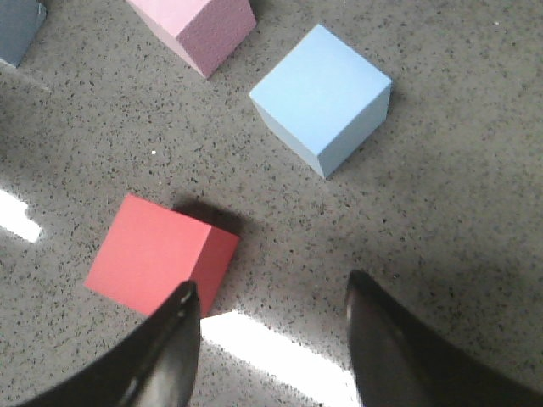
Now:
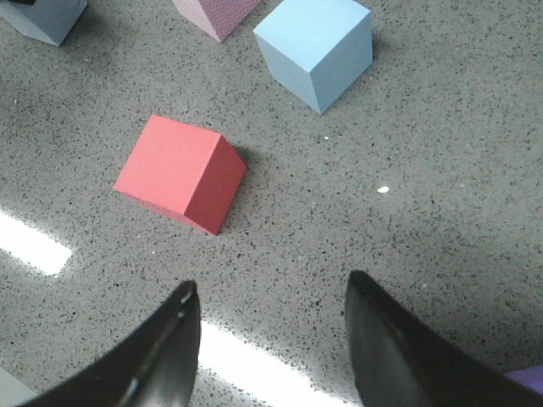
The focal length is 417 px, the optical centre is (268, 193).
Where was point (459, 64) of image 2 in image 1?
[487, 129]
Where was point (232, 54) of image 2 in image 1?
[221, 95]
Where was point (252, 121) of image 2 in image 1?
[245, 181]
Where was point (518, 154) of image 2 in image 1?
out of view
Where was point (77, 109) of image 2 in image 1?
[38, 151]
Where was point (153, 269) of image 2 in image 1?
hidden
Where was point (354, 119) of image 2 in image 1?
[363, 188]
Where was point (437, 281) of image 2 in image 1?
hidden
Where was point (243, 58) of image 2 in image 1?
[233, 101]
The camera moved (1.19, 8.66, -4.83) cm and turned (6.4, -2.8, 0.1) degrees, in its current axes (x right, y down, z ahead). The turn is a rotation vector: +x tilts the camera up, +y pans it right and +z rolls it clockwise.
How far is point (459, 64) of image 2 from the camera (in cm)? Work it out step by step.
Same point in image 1: (487, 129)
Lens distortion: small
Corrected for the turn = (487, 129) rotated by (-6.4, 2.8, -0.1) degrees = (511, 175)
Disparity in y = 175 - 64 = 111 px
Pixels from centre = 175 - 193 = -18 px
Depth = (focal length * move down - pixels from centre * move ahead) / disparity = (417 * 8.66 - (-18) * (-4.83)) / 111 = (3611.22 - 86.94) / 111 = 3524.28 / 111 = 31.8 cm
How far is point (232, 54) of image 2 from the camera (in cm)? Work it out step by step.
Same point in image 1: (221, 95)
Lens distortion: small
Corrected for the turn = (221, 95) rotated by (-6.4, 2.8, -0.1) degrees = (242, 143)
Disparity in y = 143 - 54 = 89 px
Pixels from centre = 143 - 193 = -50 px
Depth = (focal length * move down - pixels from centre * move ahead) / disparity = (417 * 8.66 - (-50) * (-4.83)) / 89 = (3611.22 - 241.5) / 89 = 3369.72 / 89 = 37.9 cm
